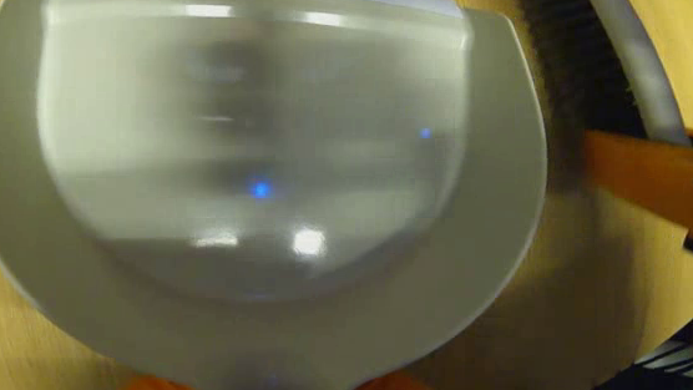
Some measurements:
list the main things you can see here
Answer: a shiny grey rounded object, a wood-look surface, orange parts, a dark ridged area
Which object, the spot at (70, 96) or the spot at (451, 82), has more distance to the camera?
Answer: the spot at (451, 82)
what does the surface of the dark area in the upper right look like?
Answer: ridged, with thin dark lines
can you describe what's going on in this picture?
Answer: a close-up, slightly blurry view shows a big pale grey piece with a rounded edge and a shiny recessed middle, over a tan wood-look surface. bright reflections and a couple of blue spots show on the shiny part. orange parts poke in at the right and bottom, and there's something dark and ridged in the upper right.
